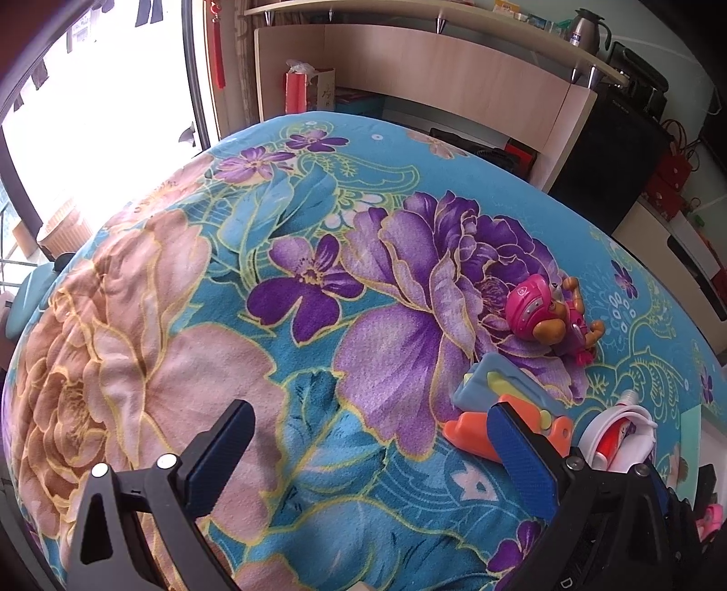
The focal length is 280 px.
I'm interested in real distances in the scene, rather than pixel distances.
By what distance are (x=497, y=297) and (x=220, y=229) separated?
0.651 feet

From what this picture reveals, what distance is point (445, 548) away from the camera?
0.308 feet

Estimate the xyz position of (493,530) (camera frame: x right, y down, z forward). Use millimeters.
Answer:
(62, 104, 99)

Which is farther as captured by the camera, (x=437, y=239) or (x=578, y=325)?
(x=437, y=239)

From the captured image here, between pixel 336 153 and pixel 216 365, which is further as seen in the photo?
pixel 336 153

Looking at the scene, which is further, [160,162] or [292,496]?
[160,162]

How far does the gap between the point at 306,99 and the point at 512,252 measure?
115.4 centimetres

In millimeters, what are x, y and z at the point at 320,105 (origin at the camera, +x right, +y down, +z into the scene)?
(-213, -939, 940)

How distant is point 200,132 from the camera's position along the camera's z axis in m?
0.98

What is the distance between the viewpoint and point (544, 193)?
26.2cm

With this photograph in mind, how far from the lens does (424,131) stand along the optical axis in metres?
1.26

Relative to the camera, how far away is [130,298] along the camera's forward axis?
0.13m

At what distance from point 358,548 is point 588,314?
0.23 meters

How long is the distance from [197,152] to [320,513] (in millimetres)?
1656

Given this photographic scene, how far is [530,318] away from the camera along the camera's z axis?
0.14m

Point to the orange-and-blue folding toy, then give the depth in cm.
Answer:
(471, 434), 11.0 cm

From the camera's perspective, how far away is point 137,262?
5.66 inches

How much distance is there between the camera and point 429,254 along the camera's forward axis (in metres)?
0.18
